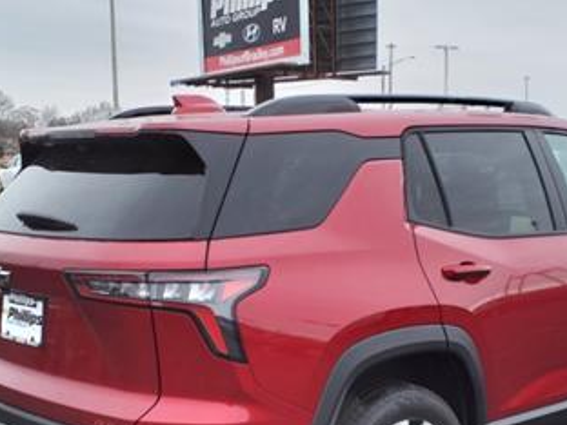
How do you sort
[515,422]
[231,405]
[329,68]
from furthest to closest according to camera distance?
[329,68], [515,422], [231,405]

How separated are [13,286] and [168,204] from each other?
675mm

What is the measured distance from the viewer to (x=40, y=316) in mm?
2947

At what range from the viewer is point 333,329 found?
9.00 feet

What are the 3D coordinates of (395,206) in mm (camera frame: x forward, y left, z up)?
(3082, -391, 21)

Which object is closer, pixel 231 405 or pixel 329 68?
pixel 231 405

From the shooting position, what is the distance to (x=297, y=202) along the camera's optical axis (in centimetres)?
287

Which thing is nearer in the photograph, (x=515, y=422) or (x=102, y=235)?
(x=102, y=235)

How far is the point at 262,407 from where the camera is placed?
103 inches

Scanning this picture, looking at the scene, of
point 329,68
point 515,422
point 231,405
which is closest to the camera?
point 231,405

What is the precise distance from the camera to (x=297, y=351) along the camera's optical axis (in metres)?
2.67

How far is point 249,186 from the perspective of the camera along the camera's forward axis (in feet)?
9.17

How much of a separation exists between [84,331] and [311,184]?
0.87m

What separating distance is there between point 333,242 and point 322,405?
0.53 m

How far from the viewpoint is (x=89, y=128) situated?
316cm

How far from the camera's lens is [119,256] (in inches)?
106

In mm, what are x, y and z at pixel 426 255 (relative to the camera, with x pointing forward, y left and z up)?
(3081, -501, -150)

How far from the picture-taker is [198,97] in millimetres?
3605

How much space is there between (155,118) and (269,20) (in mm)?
25084

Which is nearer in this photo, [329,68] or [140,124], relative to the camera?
[140,124]

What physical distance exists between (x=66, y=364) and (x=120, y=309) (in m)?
0.35

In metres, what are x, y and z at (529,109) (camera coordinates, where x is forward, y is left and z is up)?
(3.92, -1.09, 0.45)

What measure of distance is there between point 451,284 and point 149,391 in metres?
1.14
